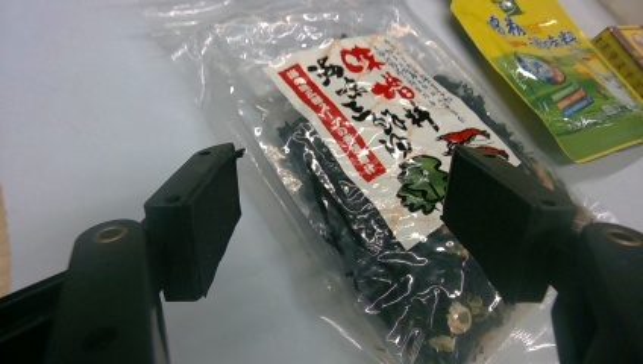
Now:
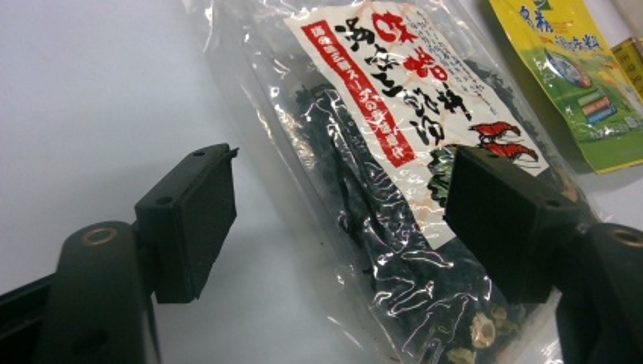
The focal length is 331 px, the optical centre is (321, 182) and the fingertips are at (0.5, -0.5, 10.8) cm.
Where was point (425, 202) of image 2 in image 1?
[395, 209]
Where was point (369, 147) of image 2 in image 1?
[342, 167]
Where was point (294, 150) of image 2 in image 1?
[279, 178]
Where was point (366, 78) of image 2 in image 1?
[336, 108]
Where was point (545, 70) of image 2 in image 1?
[516, 73]
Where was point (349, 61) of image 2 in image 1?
[321, 95]
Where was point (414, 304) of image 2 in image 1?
[394, 299]
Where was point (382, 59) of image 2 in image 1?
[352, 89]
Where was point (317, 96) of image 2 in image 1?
[295, 129]
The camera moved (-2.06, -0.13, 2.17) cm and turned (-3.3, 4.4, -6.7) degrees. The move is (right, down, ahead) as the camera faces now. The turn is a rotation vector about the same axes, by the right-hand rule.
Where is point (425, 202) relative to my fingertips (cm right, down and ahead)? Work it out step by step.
Same point in image 1: (395, 209)
Lens distortion: small
With the camera's turn undone = (395, 209) rotated by (3.3, -4.4, 6.7) degrees = (366, 196)
Parallax in x = 366 − 425 = -59 px
Pixels from centre = 366 − 321 = 45 px
Depth = (focal length × move right − pixels from centre × move ahead) / parallax = (331 × (-2.06) − 45 × 2.17) / (-59) = (-681.86 − 97.65) / (-59) = -779.51 / (-59) = 13.2 cm
Right of the camera = (x − centre x) × depth / focal length = (425 − 321) × 13.2 / 331 = 4.1 cm
Down from the camera = (y − centre y) × depth / focal length = (202 − 182) × 13.2 / 331 = 0.8 cm
Offset = (right, down, depth) − fingertips = (4.1, 0.8, 13.2) − (0.5, -0.5, 10.8) = (3.6, 1.3, 2.4) cm
Between the fingers? no
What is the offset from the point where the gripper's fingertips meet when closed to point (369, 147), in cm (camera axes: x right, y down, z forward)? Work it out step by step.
Same point in image 1: (342, 167)
Lens distortion: small
With the camera's turn undone = (342, 167) rotated by (3.3, -4.4, 6.7) degrees = (319, 149)
Parallax in x = 319 − 369 = -50 px
Pixels from centre = 319 − 321 = -2 px
Depth = (focal length × move right − pixels from centre × move ahead) / parallax = (331 × (-2.06) − (-2) × 2.17) / (-50) = (-681.86 − (-4.34)) / (-50) = -677.52 / (-50) = 13.6 cm
Right of the camera = (x − centre x) × depth / focal length = (369 − 321) × 13.6 / 331 = 2.0 cm
Down from the camera = (y − centre y) × depth / focal length = (147 − 182) × 13.6 / 331 = -1.4 cm
Offset = (right, down, depth) − fingertips = (2.0, -1.4, 13.6) − (0.5, -0.5, 10.8) = (1.5, -0.9, 2.8) cm
Between the fingers? no
